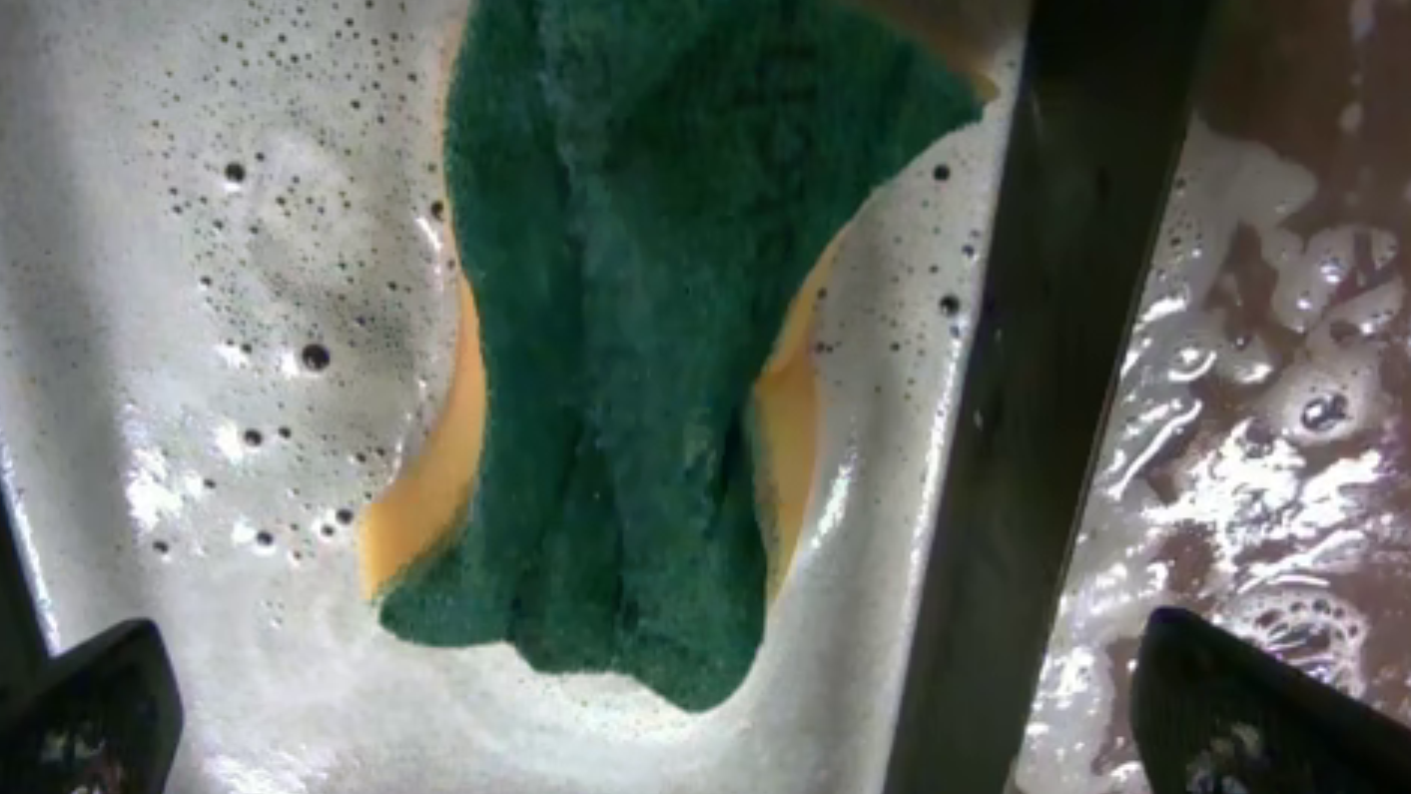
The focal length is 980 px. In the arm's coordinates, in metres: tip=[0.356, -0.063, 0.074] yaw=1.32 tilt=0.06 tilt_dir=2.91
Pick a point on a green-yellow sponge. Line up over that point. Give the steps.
Green-yellow sponge: pixel (645, 295)
Where the gripper would land: (658, 426)
Error right in the image ≈ -0.002 m
Error up in the image ≈ 0.020 m
Image right, in the arm's axes = (cos(yaw), sin(yaw)) = (cos(1.32), sin(1.32)) = (0.248, 0.969)
Image up, in the arm's axes = (-sin(yaw), cos(yaw)) = (-0.969, 0.248)
Move = error right · image right + error up · image up = -0.002 · (0.248, 0.969) + 0.020 · (-0.969, 0.248) = (-0.020, 0.003) m
Goal = tip + move = (0.356, -0.063) + (-0.020, 0.003) = (0.336, -0.060) m
Distance to move = √((-0.020)² + 0.003²) = 0.02022 m
Lined up to begin with (within 0.02 m)? 0.02022 ≥ 0.02, so no
